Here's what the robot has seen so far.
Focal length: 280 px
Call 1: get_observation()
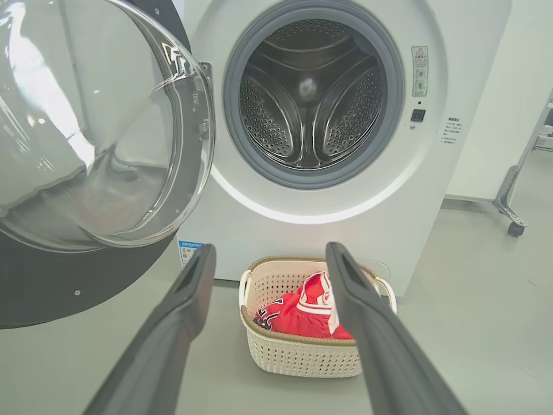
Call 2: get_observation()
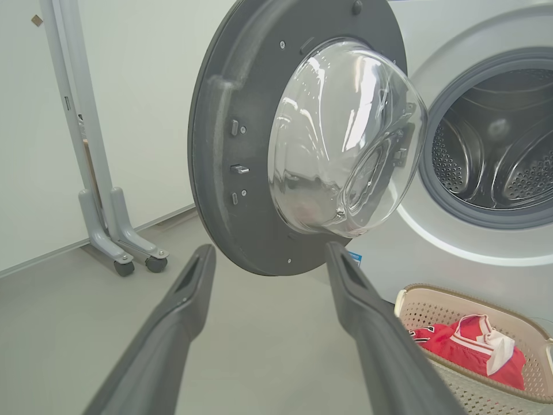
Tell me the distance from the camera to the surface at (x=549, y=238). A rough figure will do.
~21 in.
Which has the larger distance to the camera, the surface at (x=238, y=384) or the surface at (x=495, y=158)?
The surface at (x=495, y=158).
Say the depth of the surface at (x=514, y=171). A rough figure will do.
~22 in.
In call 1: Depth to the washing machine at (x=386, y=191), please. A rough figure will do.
~23 in.
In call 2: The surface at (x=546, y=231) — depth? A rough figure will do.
~21 in.
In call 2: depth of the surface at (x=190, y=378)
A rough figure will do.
~19 in.
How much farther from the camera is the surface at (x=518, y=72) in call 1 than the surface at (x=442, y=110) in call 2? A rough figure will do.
17 in.
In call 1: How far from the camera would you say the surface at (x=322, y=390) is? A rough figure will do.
~21 in.
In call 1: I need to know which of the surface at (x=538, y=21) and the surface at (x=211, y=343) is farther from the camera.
The surface at (x=538, y=21).
